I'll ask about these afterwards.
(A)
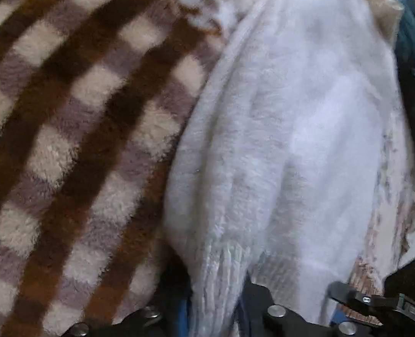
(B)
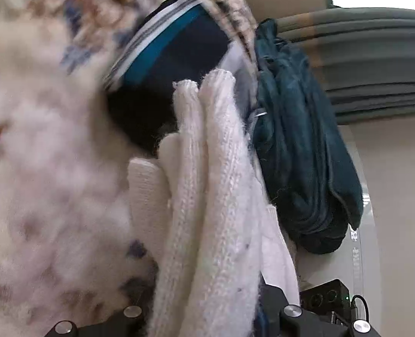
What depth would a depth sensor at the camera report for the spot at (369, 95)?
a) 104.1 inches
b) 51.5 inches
b
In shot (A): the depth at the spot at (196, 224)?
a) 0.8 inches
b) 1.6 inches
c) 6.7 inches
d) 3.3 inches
d
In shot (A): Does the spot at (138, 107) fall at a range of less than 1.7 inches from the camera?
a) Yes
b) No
b
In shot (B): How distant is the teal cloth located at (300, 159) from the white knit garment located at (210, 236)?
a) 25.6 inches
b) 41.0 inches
a
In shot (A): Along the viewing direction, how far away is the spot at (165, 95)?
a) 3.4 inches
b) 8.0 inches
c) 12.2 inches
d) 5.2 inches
a
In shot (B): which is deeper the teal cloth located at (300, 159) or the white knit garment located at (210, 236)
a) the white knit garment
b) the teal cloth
b
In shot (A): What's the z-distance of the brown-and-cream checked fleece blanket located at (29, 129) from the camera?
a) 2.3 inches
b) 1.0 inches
a
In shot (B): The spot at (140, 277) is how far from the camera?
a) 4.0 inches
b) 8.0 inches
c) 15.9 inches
b
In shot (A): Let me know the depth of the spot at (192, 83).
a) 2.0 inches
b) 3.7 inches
b
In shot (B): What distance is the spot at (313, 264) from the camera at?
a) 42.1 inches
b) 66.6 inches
a
